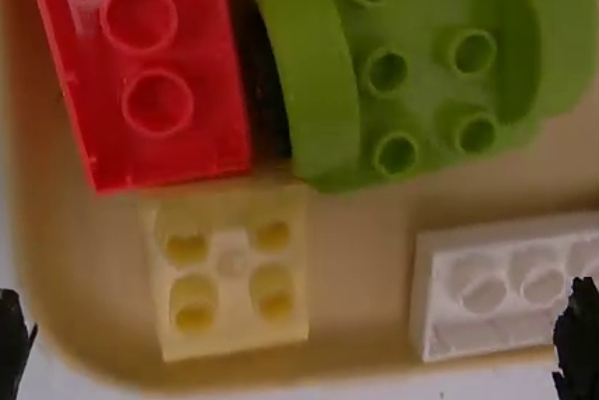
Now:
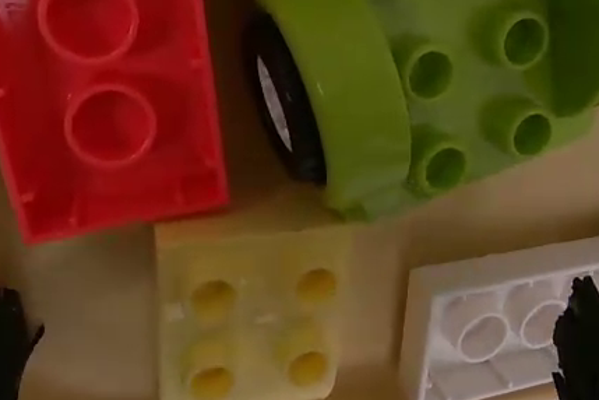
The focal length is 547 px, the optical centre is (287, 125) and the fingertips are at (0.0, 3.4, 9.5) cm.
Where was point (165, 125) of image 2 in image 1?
[200, 102]
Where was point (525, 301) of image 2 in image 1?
[525, 265]
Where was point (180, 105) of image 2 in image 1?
[212, 86]
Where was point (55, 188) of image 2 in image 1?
[114, 152]
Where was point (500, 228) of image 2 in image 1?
[502, 200]
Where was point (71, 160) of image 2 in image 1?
[128, 130]
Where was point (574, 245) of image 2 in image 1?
[574, 216]
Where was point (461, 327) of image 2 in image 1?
[462, 286]
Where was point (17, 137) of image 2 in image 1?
[87, 112]
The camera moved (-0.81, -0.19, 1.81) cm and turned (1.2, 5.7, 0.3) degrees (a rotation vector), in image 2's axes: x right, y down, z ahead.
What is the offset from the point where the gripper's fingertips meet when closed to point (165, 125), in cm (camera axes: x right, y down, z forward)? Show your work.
In image 1: (200, 102)
Lens distortion: small
With the camera's turn undone = (200, 102) rotated by (-1.2, -5.7, -0.3) degrees = (143, 114)
Shift in x = 143 - 165 = -22 px
Pixels from centre = 143 - 287 = -144 px
Depth = (focal length * move right - pixels from centre * move ahead) / shift = (547 * (-0.81) - (-144) * 1.81) / (-22) = (-443.07 - (-260.64)) / (-22) = -182.43 / (-22) = 8.3 cm
Right of the camera = (x - centre x) * depth / focal length = (165 - 287) * 8.3 / 547 = -1.9 cm
Down from the camera = (y - centre y) * depth / focal length = (125 - 125) * 8.3 / 547 = 0.0 cm
Offset = (right, down, depth) - fingertips = (-1.9, 0.0, 8.3) - (0.0, 3.4, 9.5) = (-1.9, -3.4, -1.2) cm
Is that point where the fingertips would close? no
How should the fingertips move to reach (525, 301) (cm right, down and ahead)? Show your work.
In image 1: (525, 265)
Lens distortion: small
With the camera's turn undone = (525, 265) rotated by (-1.2, -5.7, -0.3) degrees = (465, 271)
Shift in x = 465 - 525 = -60 px
Pixels from centre = 465 - 287 = 178 px
Depth = (focal length * move right - pixels from centre * move ahead) / shift = (547 * (-0.81) - 178 * 1.81) / (-60) = (-443.07 - 322.18) / (-60) = -765.25 / (-60) = 12.8 cm
Right of the camera = (x - centre x) * depth / focal length = (525 - 287) * 12.8 / 547 = 5.6 cm
Down from the camera = (y - centre y) * depth / focal length = (301 - 125) * 12.8 / 547 = 4.1 cm
Offset = (right, down, depth) - fingertips = (5.6, 4.1, 12.8) - (0.0, 3.4, 9.5) = (5.6, 0.7, 3.3) cm
Is that point where the fingertips would close? no
